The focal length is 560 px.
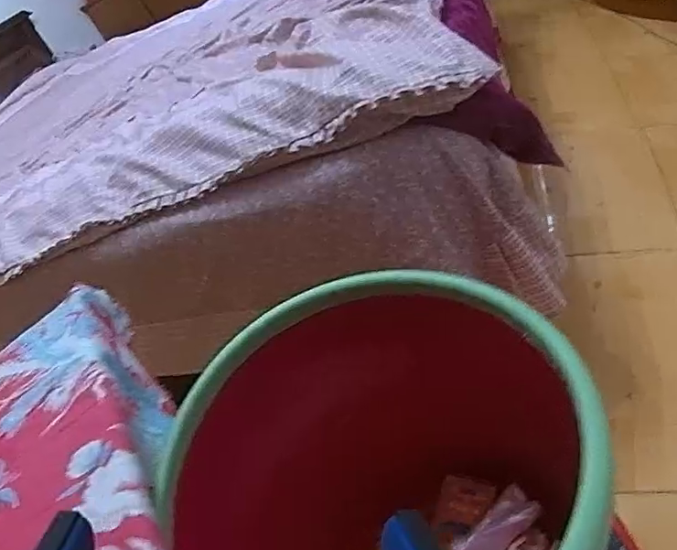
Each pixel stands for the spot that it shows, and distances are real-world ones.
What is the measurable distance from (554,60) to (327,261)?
1.47 meters

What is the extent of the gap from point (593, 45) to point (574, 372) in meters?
1.93

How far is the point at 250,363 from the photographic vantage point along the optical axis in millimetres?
336

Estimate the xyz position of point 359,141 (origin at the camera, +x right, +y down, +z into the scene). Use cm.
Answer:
(2.8, -15.6, 64.7)

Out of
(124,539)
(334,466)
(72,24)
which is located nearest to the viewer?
(124,539)

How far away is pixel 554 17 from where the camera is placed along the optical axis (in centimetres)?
203.1

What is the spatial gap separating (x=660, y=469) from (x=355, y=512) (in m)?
0.52

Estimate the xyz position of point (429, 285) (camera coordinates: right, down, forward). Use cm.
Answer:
(5.0, 0.5, 30.7)

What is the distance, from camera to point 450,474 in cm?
41.8

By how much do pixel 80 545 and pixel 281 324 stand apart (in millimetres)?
243

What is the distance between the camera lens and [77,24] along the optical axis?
9.651 ft

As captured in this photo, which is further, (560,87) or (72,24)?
(72,24)

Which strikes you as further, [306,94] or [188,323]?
[188,323]

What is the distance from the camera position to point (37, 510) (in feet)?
0.85

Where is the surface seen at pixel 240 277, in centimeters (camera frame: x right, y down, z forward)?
(-13.3, 0.3, 75.7)

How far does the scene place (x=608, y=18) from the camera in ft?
6.20

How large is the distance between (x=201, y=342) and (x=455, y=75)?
0.54 metres

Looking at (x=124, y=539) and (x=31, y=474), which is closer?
(x=124, y=539)

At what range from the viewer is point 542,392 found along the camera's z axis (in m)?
0.28

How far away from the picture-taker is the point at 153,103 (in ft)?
3.56

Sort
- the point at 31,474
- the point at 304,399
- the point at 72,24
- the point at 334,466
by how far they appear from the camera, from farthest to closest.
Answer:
the point at 72,24 → the point at 334,466 → the point at 304,399 → the point at 31,474

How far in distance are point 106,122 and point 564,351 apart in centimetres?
122.1

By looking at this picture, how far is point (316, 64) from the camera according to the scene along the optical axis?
0.70 metres
